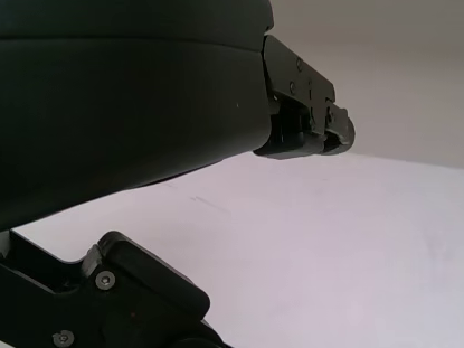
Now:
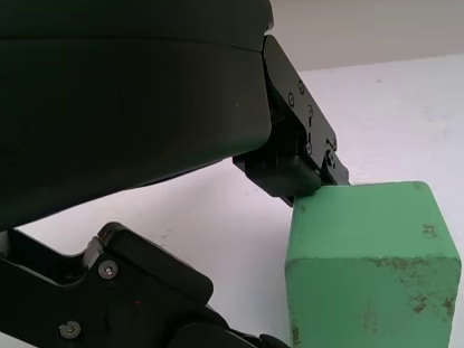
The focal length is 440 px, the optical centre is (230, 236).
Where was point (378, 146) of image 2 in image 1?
[388, 290]
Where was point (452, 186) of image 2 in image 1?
out of view
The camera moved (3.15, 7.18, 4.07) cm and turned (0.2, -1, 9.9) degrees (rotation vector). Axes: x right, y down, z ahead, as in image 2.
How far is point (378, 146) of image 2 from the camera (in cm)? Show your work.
Match in image 1: (388, 290)
Lens distortion: small
Without the rotation = (388, 290) rotated by (-0.2, 1, -9.9) degrees = (404, 263)
Disparity in y = 263 − 146 = 117 px
Pixels from centre = 263 − 236 = 27 px
Depth = (focal length × move down − pixels from centre × move ahead) ÷ disparity = (440 × 7.18 − 27 × 4.07) ÷ 117 = (3159.2 − 109.89) ÷ 117 = 3049.31 ÷ 117 = 26.1 cm
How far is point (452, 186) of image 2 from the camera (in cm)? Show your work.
Match in image 1: out of view, so can't triangulate
Depth by eye ≈ 21.0 cm
